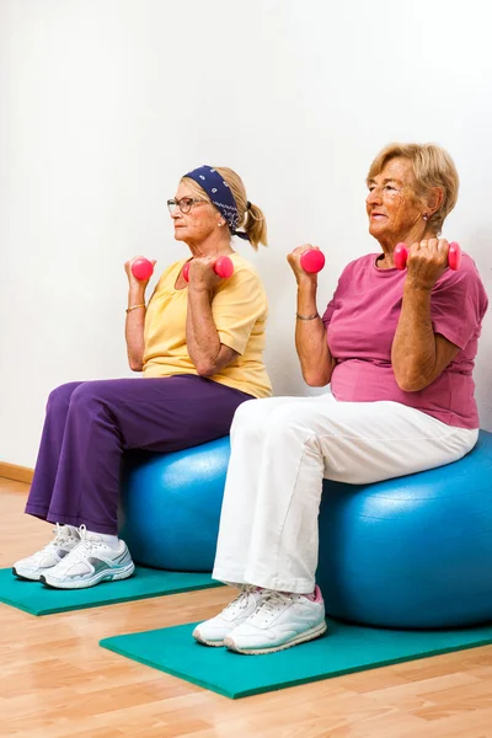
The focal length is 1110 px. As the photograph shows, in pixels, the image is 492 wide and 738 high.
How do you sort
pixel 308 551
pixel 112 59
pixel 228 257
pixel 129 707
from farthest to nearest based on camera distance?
pixel 112 59 → pixel 228 257 → pixel 308 551 → pixel 129 707

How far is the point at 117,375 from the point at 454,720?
2.39 meters

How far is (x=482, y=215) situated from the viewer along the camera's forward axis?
279 cm

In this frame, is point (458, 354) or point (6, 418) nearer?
point (458, 354)

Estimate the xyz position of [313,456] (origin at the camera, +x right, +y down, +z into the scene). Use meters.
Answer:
(0.14, 0.18, 2.24)

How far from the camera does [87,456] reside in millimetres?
2793

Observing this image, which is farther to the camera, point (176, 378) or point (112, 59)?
point (112, 59)

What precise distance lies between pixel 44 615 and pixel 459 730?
107cm

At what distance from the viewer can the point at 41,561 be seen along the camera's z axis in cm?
284

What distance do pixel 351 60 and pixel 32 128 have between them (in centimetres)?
176

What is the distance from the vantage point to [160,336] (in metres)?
3.13

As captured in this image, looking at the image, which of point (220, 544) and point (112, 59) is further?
point (112, 59)

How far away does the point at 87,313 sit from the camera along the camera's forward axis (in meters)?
4.17

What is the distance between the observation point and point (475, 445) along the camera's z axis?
251 centimetres

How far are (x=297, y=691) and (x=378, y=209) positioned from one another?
1128mm

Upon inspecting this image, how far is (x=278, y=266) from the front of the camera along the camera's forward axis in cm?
344

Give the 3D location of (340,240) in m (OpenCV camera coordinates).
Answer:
(0.27, -0.37, 3.21)

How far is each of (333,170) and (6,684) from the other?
1798mm

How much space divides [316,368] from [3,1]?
2.73 m

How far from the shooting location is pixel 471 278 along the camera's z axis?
94.4 inches

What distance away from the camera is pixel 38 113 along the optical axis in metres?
4.43

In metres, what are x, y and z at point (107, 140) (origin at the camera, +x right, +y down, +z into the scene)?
(-0.51, -0.84, 4.07)

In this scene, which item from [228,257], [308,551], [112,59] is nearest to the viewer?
[308,551]
